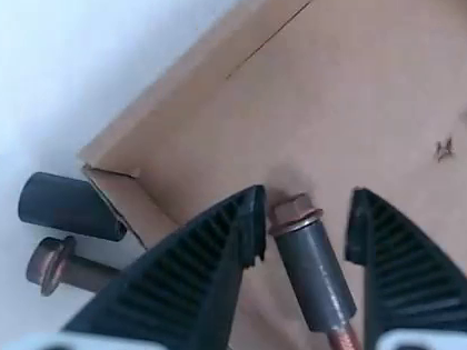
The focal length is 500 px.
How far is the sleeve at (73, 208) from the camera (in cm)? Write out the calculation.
True size: about 1.8 cm
Edge pixels: (69, 233), (79, 180)
Size in pixels = sqrt((79 - 69)^2 + (233 - 180)^2) = 54 px
Distance = focal length * true size / size in pixels = 500 * 1.8 / 54 = 16.7 cm
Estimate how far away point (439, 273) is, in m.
0.095
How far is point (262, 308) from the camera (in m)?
0.187
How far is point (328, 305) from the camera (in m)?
0.166
